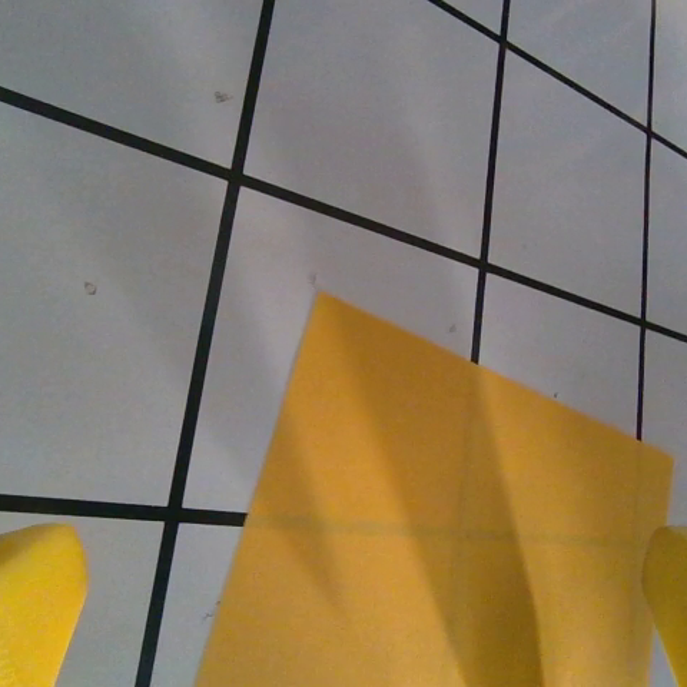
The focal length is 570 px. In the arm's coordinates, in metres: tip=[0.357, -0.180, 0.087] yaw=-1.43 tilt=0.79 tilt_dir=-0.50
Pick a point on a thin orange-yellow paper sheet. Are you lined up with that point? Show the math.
Thin orange-yellow paper sheet: at (448, 530)
Spot straight below the gripper: (218, 502)
Offset right in the image ≈ 0.083 m
Offset up in the image ≈ -0.015 m
Image right, in the arm's axes = (cos(yaw), sin(yaw)) = (cos(-1.43), sin(-1.43)) = (0.140, -0.990)
Image up, in the arm's axes = (-sin(yaw), cos(yaw)) = (0.990, 0.140)
Move = offset right · image right + offset up · image up = 0.083 · (0.140, -0.990) + (-0.015) · (0.990, 0.140) = (-0.003, -0.084) m
New position = tip + move = (0.357, -0.180) + (-0.003, -0.084) = (0.354, -0.264) m
Length of the move = √((-0.003)² + (-0.084)²) = 0.084 m
Lined up (within 0.02 m)? 0.084 ≥ 0.02, so no
